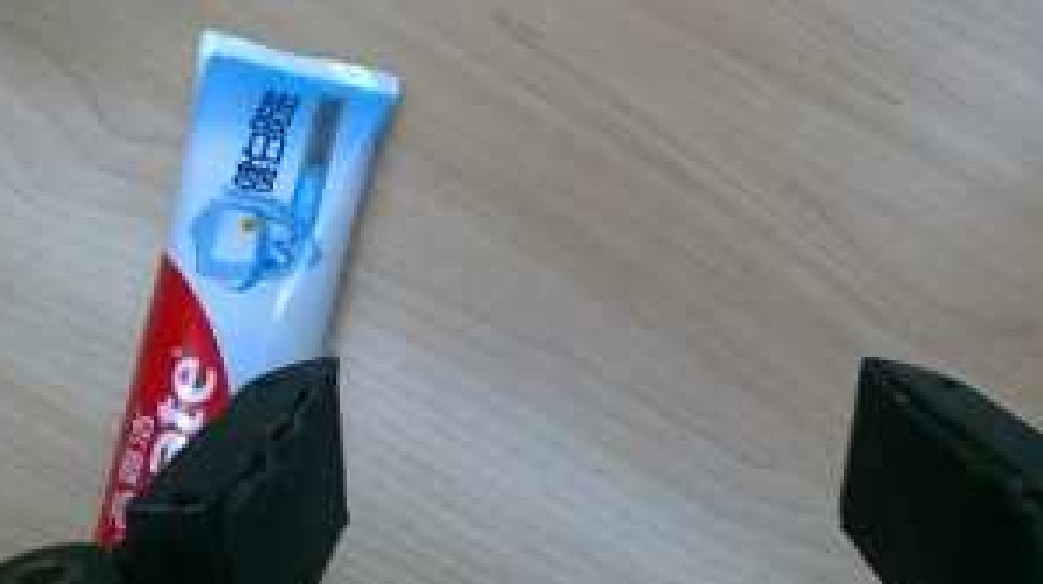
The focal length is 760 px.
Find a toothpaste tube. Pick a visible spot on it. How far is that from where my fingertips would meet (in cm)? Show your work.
Where the fingertips would meet: pixel (590, 400), depth: about 11.2 cm
Toothpaste tube: pixel (292, 113), depth: about 21.6 cm
Ahead = object depth - fingertip depth = 21.6 - 11.2 = 10.4 cm
Right of the fingertips: about -7.7 cm
Down from the fingertips: about -7.6 cm
Distance = sqrt(ahead^2 + right^2 + down^2) = sqrt(10.4^2 + (-7.7)^2 + (-7.6)^2) = 15.0 cm
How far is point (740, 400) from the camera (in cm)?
23.0
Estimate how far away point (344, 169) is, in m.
0.213
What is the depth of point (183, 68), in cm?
23.1
